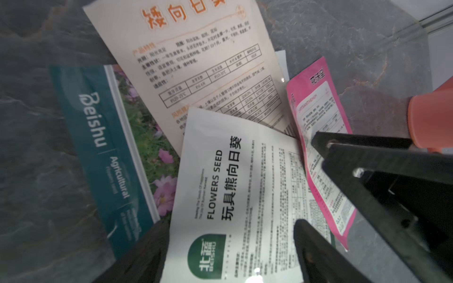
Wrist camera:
Which side of the fingers is the pink packet seen at (316, 108) on, and how far over (millimetres)? Number only. Use signs: + is left. Answer: -97
Give the two-axis move, ignoring depth, that centers the gripper on the green packet seen at (128, 156). In millimetres, please. Number only. Positive means left and down. Answer: [58, -38]
gripper pushed 260 mm where it points... still short of the pink packet seen at (316, 108)? (yes/no) Answer: no
How should the TCP move vertically in its camera image, up or down, to point straight at the pink packet seen at (316, 108)? Answer: up
